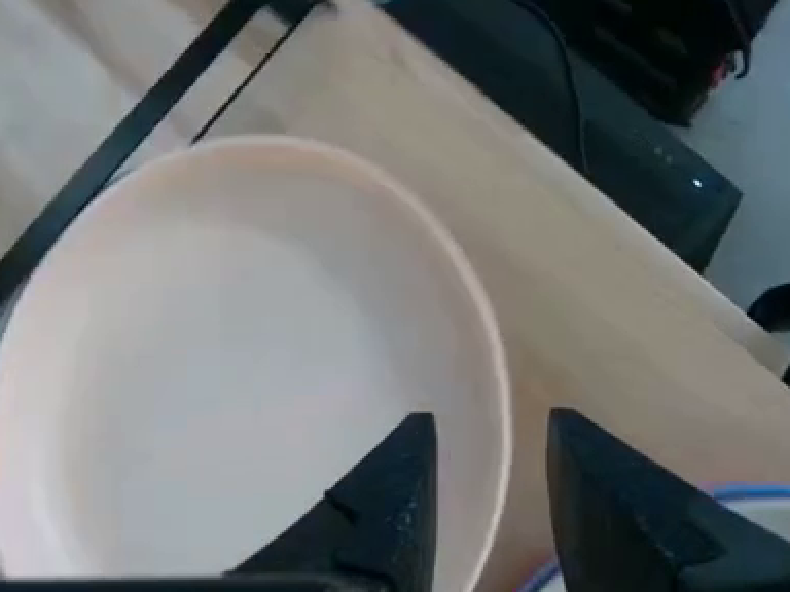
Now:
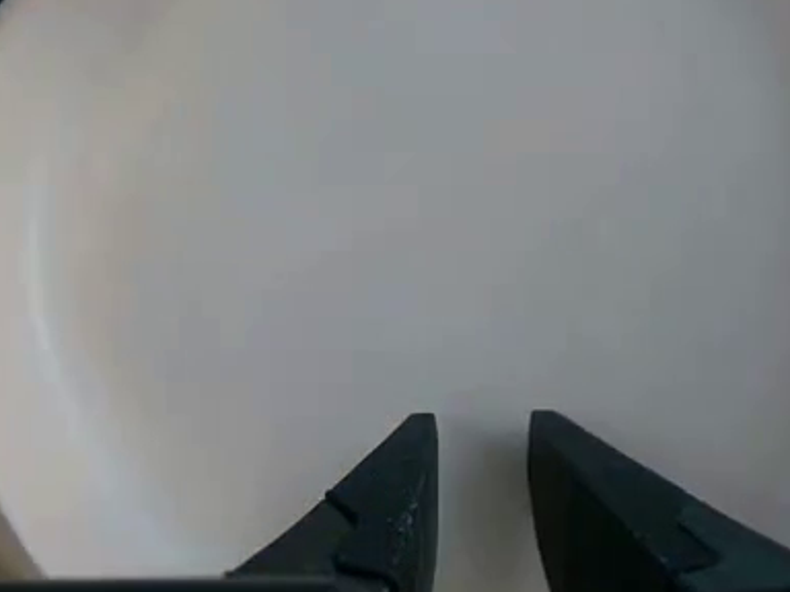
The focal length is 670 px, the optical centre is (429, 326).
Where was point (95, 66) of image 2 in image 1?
[79, 293]
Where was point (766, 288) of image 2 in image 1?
hidden
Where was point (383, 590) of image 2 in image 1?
on the gripper
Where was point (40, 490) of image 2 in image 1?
[21, 537]
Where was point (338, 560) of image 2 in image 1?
on the gripper
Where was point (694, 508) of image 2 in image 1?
on the gripper
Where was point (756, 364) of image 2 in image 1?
hidden
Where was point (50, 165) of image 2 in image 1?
[46, 346]
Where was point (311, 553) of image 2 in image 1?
on the gripper
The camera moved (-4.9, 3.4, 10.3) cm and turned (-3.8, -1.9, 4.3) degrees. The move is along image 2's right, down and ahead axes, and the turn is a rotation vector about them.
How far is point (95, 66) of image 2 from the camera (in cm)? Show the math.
Same point in image 1: (79, 293)
Lens distortion: small
Without the rotation = (79, 293) rotated by (3.8, 1.9, -4.3) degrees = (102, 274)
Shift in y = 274 - 66 = 208 px
Pixels from centre = 274 - 326 = -52 px
Depth = (focal length * move down - pixels from centre * move ahead) / shift = (670 * 3.4 - (-52) * 10.3) / 208 = (2278 - (-535.6)) / 208 = 2813.6 / 208 = 13.5 cm
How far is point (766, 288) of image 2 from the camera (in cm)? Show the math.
Same point in image 1: hidden, so can't triangulate
Estimated depth ≈ 11.2 cm
